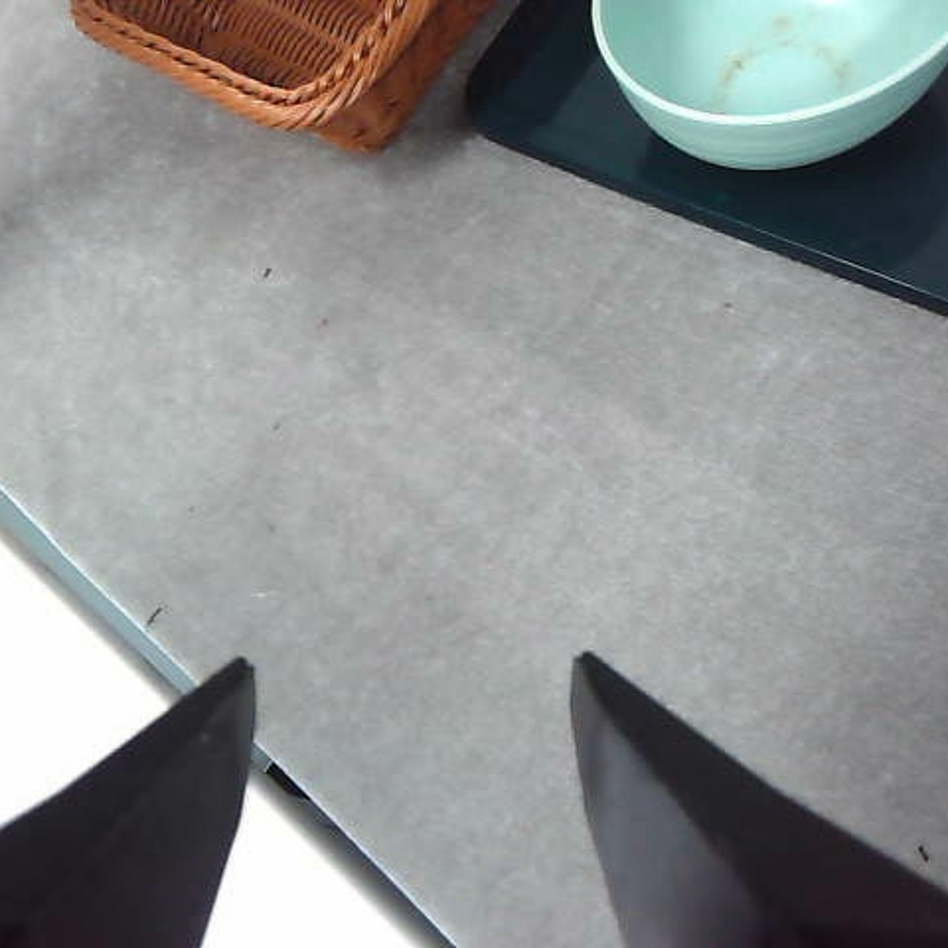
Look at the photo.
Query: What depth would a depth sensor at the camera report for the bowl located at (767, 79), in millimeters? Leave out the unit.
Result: 334
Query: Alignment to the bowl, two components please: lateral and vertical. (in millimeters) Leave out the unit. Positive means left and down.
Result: [-133, -88]
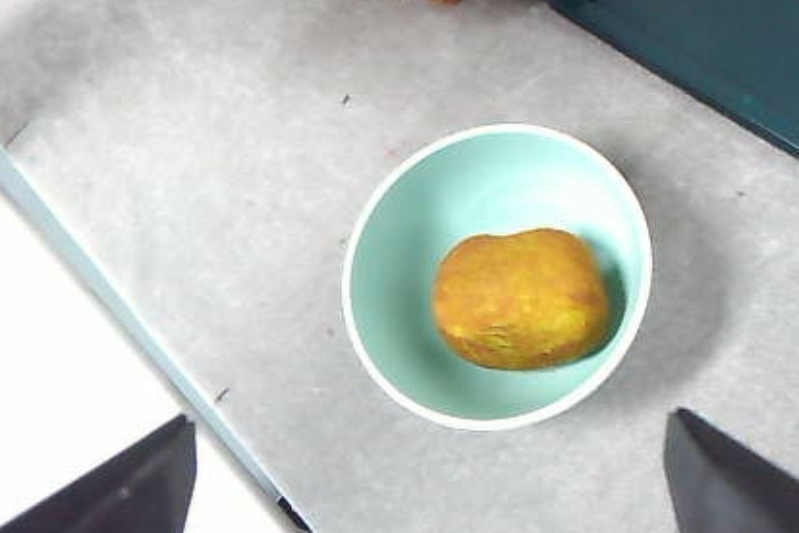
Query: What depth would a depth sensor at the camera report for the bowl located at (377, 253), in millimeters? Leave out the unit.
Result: 349
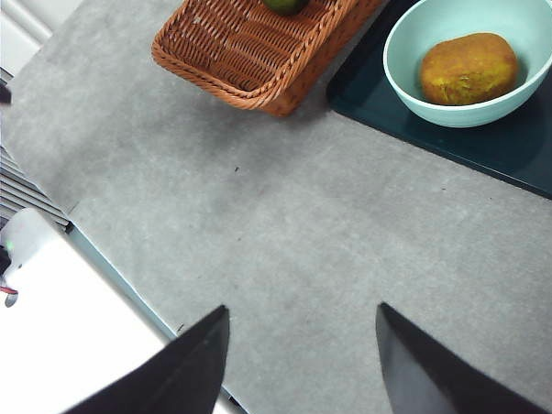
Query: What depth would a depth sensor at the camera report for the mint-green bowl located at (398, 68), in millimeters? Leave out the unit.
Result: 329
